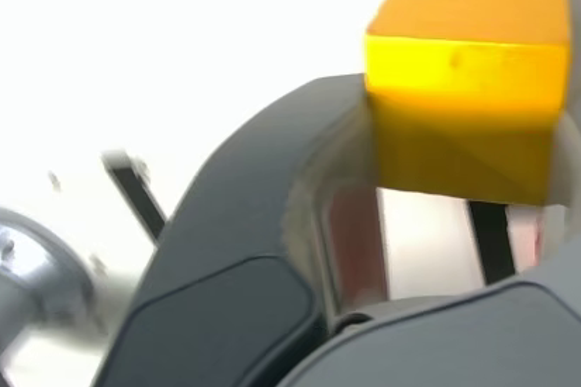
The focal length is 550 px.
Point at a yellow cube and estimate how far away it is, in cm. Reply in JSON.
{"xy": [467, 45], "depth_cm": 10.0}
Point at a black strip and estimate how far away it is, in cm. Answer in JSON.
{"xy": [488, 216], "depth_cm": 26.6}
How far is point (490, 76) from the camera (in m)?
0.10
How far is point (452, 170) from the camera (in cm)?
11.4
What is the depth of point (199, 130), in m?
0.27
